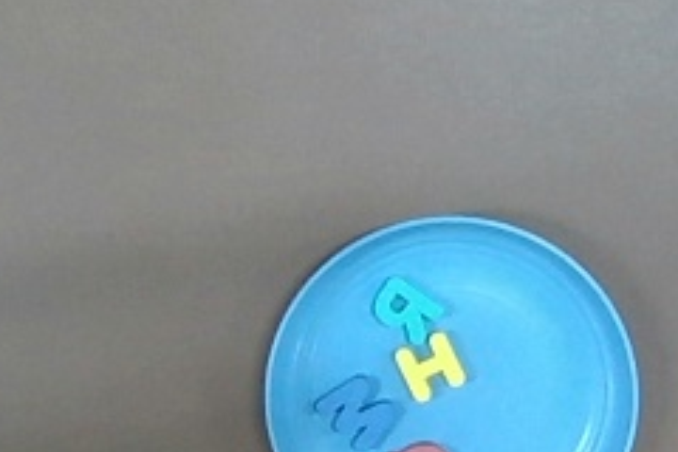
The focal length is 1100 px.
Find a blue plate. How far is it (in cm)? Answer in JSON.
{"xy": [450, 377], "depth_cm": 59.3}
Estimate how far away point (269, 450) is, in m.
0.61
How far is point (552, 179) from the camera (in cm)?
57.8
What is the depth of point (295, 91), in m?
0.57
